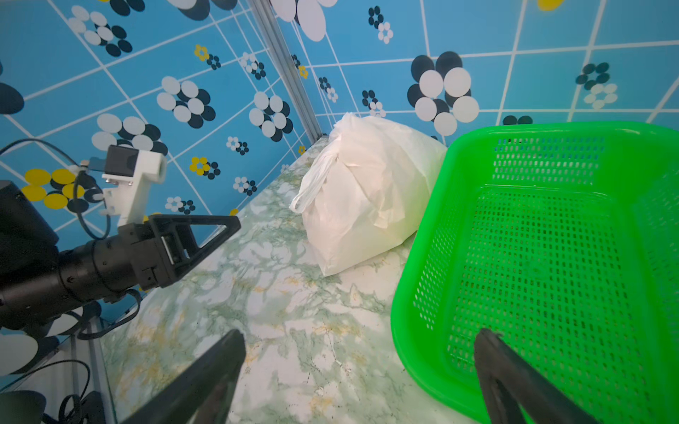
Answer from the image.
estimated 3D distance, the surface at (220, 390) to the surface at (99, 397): 0.542 metres
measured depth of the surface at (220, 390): 0.078 metres
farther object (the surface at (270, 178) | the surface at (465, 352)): The surface at (270, 178)
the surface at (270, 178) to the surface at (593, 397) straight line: 0.803 metres
